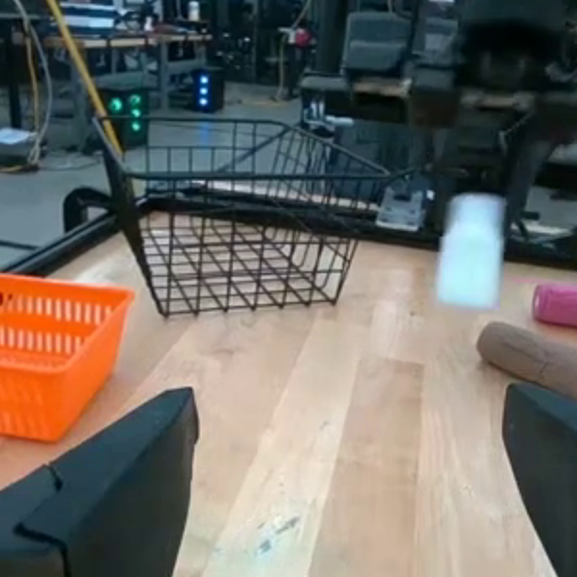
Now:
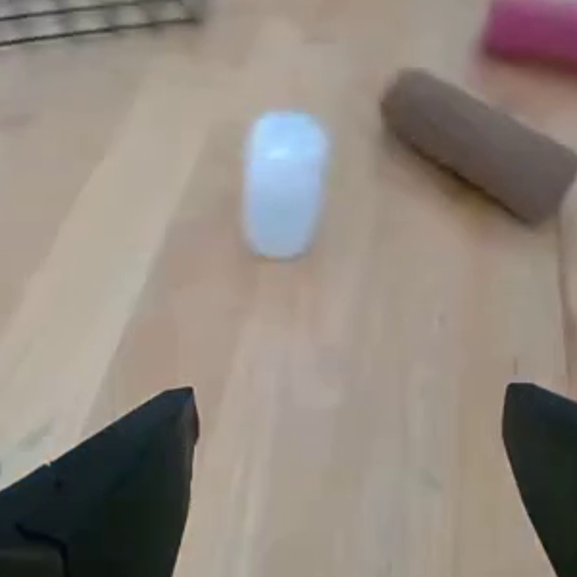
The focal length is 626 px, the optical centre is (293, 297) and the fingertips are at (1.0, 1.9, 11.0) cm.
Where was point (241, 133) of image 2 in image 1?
[381, 361]
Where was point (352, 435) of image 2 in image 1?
[516, 533]
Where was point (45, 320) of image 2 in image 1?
[277, 458]
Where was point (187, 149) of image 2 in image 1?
[346, 368]
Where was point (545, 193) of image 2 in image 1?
out of view
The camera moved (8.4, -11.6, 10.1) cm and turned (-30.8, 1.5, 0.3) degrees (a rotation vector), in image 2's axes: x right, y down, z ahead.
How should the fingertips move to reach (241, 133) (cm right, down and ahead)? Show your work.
Same point in image 1: (381, 361)
Lens distortion: small
With the camera's turn undone = (381, 361) rotated by (30.8, -1.5, -0.3) degrees = (371, 5)
Disparity in x = 371 - 241 = 130 px
Pixels from centre = 371 - 293 = 78 px
Depth = (focal length * move right - pixels from centre * move ahead) / disparity = (626 * 8.4 - 78 * 10.1) / 130 = (5258.4 - 787.8) / 130 = 4470.6 / 130 = 34.4 cm
Right of the camera = (x - centre x) * depth / focal length = (241 - 293) * 34.4 / 626 = -2.9 cm
Down from the camera = (y - centre y) * depth / focal length = (133 - 297) * 34.4 / 626 = -9.0 cm
Offset = (right, down, depth) - fingertips = (-2.9, -9.0, 34.4) - (1.0, 1.9, 11.0) = (-3.9, -10.9, 23.4) cm
Between the fingers? no
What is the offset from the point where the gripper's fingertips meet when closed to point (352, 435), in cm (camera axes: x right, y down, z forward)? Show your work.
Same point in image 1: (516, 533)
Lens distortion: small
With the camera's turn undone = (516, 533) rotated by (30.8, -1.5, -0.3) degrees = (487, 183)
Disparity in y = 183 - 435 = -252 px
Pixels from centre = 183 - 297 = -114 px
Depth = (focal length * move down - pixels from centre * move ahead) / disparity = (626 * (-11.6) - (-114) * 10.1) / (-252) = (-7261.6 - (-1151.4)) / (-252) = -6110.2 / (-252) = 24.2 cm
Right of the camera = (x - centre x) * depth / focal length = (352 - 293) * 24.2 / 626 = 2.3 cm
Down from the camera = (y - centre y) * depth / focal length = (435 - 297) * 24.2 / 626 = 5.3 cm
Offset = (right, down, depth) - fingertips = (2.3, 5.3, 24.2) - (1.0, 1.9, 11.0) = (1.3, 3.4, 13.2) cm
Between the fingers? no
